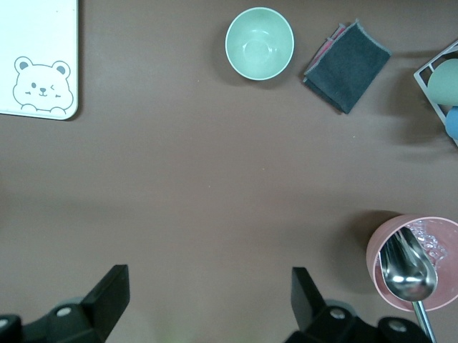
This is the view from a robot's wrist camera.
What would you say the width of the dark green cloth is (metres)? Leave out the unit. 0.141
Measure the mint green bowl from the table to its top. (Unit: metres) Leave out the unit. 0.049
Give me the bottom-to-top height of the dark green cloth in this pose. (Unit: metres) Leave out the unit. 0.022
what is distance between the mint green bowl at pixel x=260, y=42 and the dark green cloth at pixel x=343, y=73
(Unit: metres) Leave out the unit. 0.167
